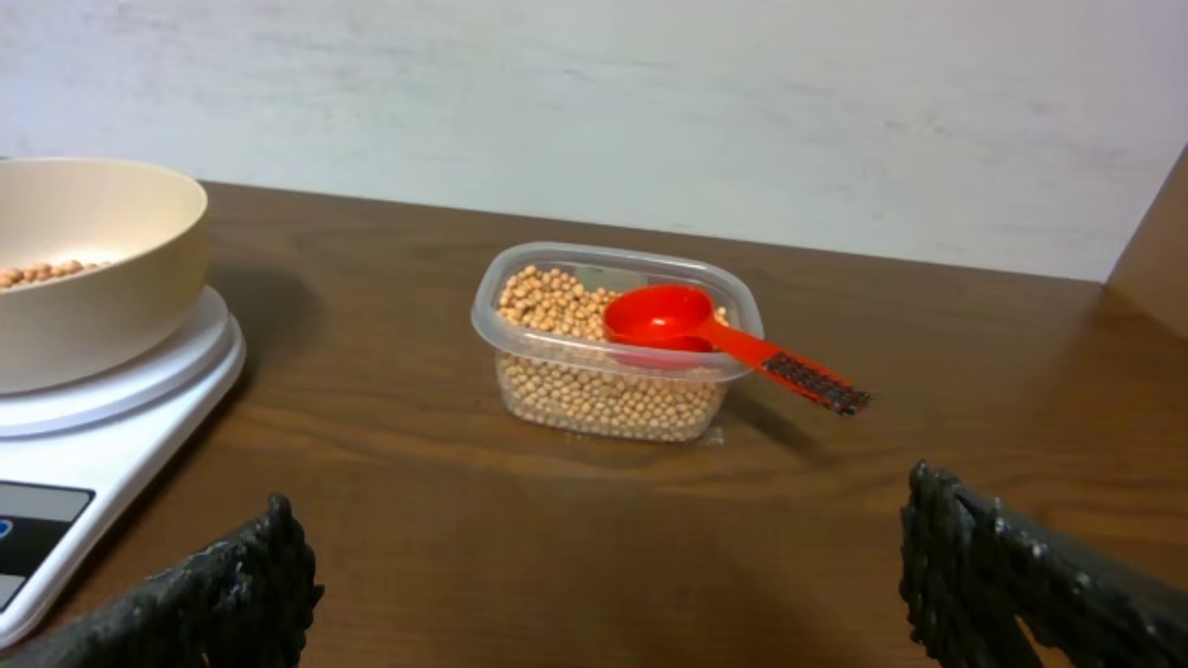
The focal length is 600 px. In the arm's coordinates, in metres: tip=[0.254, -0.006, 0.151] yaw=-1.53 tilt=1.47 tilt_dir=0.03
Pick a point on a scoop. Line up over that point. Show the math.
Scoop: pixel (697, 325)
Spot straight below the gripper: below the picture
Gap right in the picture ≈ 0.068 m
Gap up in the picture ≈ 0.225 m
Picture right, in the arm's axes = (cos(yaw), sin(yaw)) = (cos(-1.53), sin(-1.53)) = (0.041, -0.999)
Picture up, in the arm's axes = (-sin(yaw), cos(yaw)) = (0.999, 0.041)
Move = gap right × picture right + gap up × picture up = 0.068 × (0.041, -0.999) + 0.225 × (0.999, 0.041) = (0.228, -0.059) m
New position = tip + move = (0.254, -0.006) + (0.228, -0.059) = (0.482, -0.065) m
Distance to move = √(0.228² + (-0.059)²) = 0.236 m
Lined up before moving (within 0.02 m)? 0.236 ≥ 0.02, so no
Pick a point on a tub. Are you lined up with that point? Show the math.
Tub: pixel (613, 353)
Spot straight below the gripper: below the picture
Gap right in the picture ≈ 0.021 m
Gap up in the picture ≈ 0.188 m
Picture right, in the arm's axes = (cos(yaw), sin(yaw)) = (cos(-1.53), sin(-1.53)) = (0.041, -0.999)
Picture up, in the arm's axes = (-sin(yaw), cos(yaw)) = (0.999, 0.041)
Move = gap right × picture right + gap up × picture up = 0.021 × (0.041, -0.999) + 0.188 × (0.999, 0.041) = (0.189, -0.013) m
New position = tip + move = (0.254, -0.006) + (0.189, -0.013) = (0.443, -0.019) m
Distance to move = √(0.189² + (-0.013)²) = 0.189 m
Lined up (within 0.02 m)? 0.189 ≥ 0.02, so no
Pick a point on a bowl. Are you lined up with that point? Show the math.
Bowl: pixel (84, 253)
Spot straight below the gripper: below the picture
Gap right in the picture ≈ -0.293 m
Gap up in the picture ≈ 0.264 m
Picture right, in the arm's axes = (cos(yaw), sin(yaw)) = (cos(-1.53), sin(-1.53)) = (0.041, -0.999)
Picture up, in the arm's axes = (-sin(yaw), cos(yaw)) = (0.999, 0.041)
Move = gap right × picture right + gap up × picture up = -0.293 × (0.041, -0.999) + 0.264 × (0.999, 0.041) = (0.252, 0.304) m
New position = tip + move = (0.254, -0.006) + (0.252, 0.304) = (0.506, 0.298) m
Distance to move = √(0.252² + 0.304²) = 0.395 m
Lined up (within 0.02 m)? 0.395 ≥ 0.02, so no
